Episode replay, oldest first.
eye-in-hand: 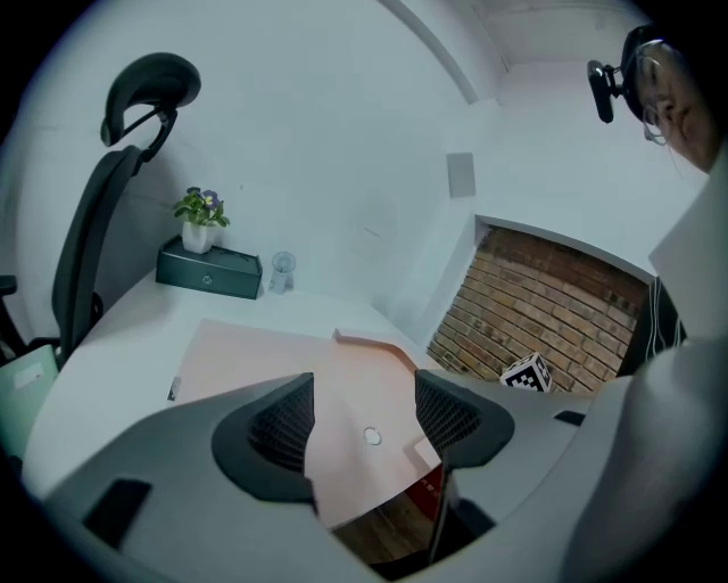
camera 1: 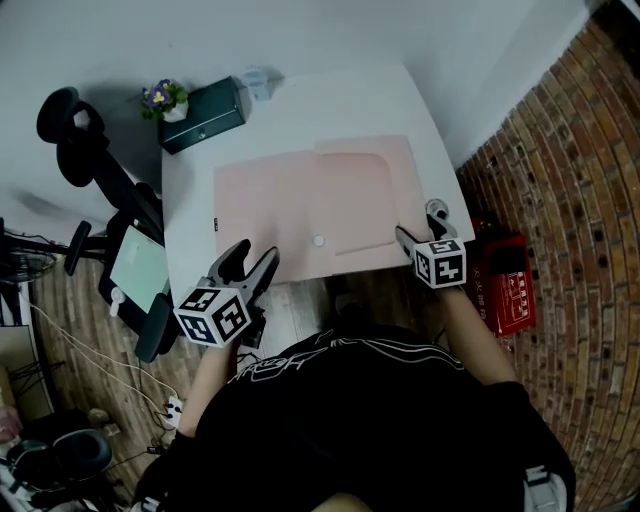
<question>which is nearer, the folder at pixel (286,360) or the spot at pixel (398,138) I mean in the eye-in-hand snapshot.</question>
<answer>The folder at pixel (286,360)</answer>
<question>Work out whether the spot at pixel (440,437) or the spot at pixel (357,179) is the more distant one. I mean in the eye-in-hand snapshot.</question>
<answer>The spot at pixel (357,179)</answer>
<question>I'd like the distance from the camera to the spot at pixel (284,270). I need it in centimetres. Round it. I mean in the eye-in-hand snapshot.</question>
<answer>About 47 cm</answer>
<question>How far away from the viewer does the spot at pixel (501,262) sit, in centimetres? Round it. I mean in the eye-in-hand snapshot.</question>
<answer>About 73 cm</answer>
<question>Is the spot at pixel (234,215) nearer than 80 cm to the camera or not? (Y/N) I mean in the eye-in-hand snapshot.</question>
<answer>Y</answer>
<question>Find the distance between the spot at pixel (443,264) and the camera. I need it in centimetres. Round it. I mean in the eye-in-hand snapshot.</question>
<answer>About 78 cm</answer>
